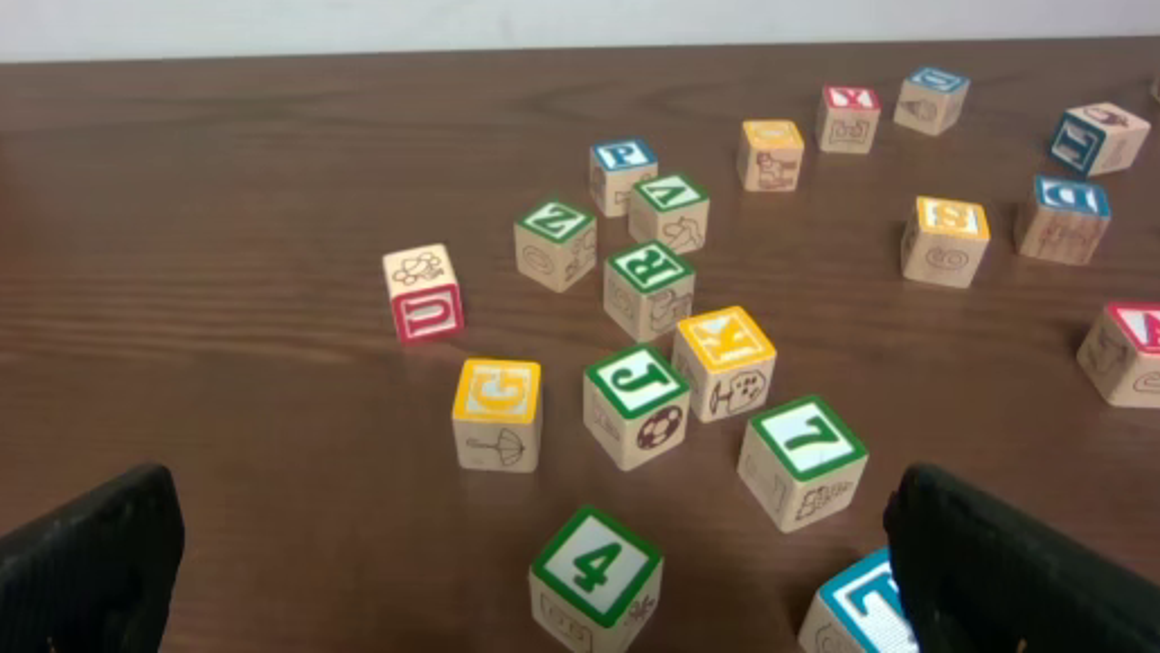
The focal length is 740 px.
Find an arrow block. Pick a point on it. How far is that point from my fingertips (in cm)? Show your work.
Where the fingertips would meet: pixel (520, 507), depth ~ 9.5 cm
Arrow block: pixel (1149, 356), depth ~ 27.3 cm
Ahead = object depth - fingertip depth = 27.3 - 9.5 = 17.8 cm
Right of the fingertips ~ 23.6 cm
Down from the fingertips ~ 0.7 cm
Distance = sqrt(ahead**2 + right**2 + down**2) = sqrt(17.8**2 + 23.6**2 + 0.7**2) = 29.6 cm
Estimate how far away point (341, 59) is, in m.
0.60
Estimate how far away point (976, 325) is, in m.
0.33
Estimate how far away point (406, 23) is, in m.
0.60
